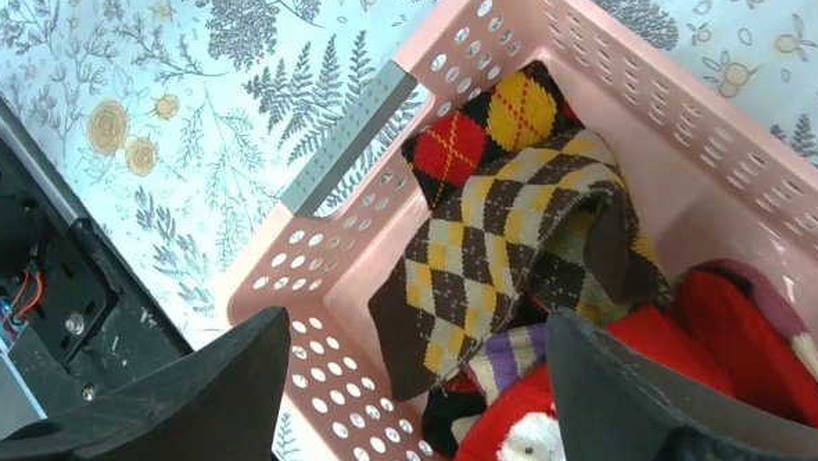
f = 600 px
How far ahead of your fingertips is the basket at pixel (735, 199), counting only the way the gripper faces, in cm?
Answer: 11.2 centimeters
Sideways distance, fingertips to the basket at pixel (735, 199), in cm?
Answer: Right 14.6 centimeters
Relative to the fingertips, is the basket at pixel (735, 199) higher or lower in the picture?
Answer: Higher
